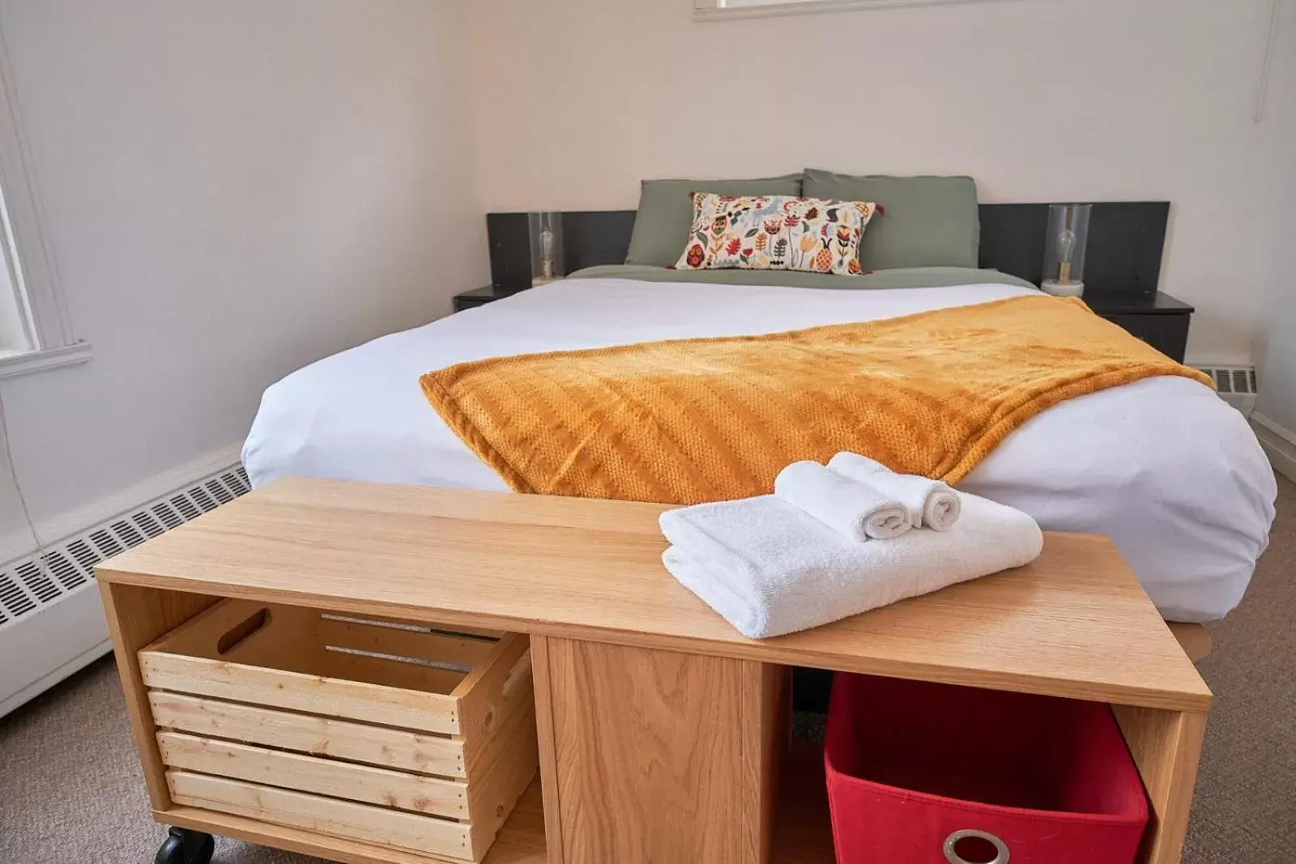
the glass table lamp near x=1066, y=248 estimated length - 0.25m.
object width the glass table lamp near x=1066, y=248 - 0.11m.
the glass table lamp near x=1066, y=248 distance to camera - 2.82m.
the folded white towel near x=826, y=565 length - 0.42m.
the folded white towel near x=826, y=565 depth value - 1.13m.
